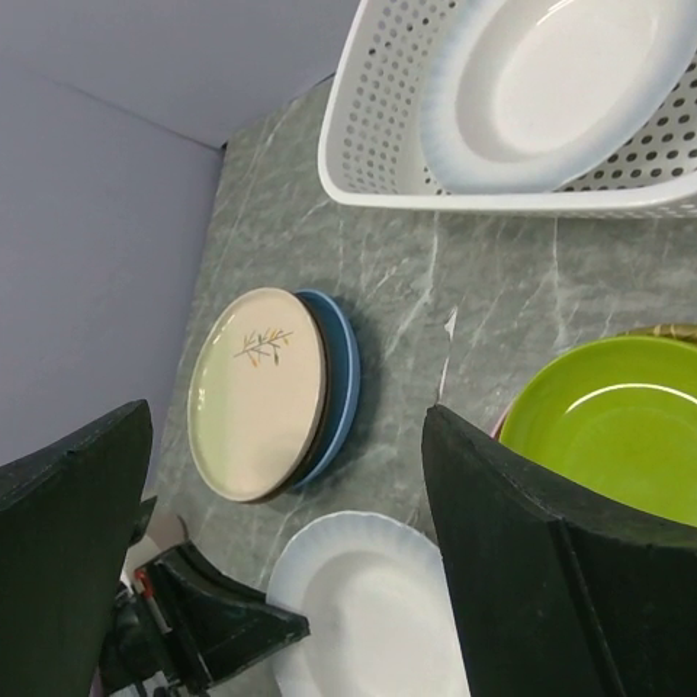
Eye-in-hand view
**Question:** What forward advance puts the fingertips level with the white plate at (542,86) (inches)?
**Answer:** 13.1 inches.

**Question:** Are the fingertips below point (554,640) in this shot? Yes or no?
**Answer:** No.

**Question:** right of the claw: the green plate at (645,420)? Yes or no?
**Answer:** Yes.

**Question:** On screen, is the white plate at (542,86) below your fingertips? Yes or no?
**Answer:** No.

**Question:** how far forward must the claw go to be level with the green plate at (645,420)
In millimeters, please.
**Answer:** 76 millimeters.

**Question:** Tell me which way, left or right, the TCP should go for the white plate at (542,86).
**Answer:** Right.

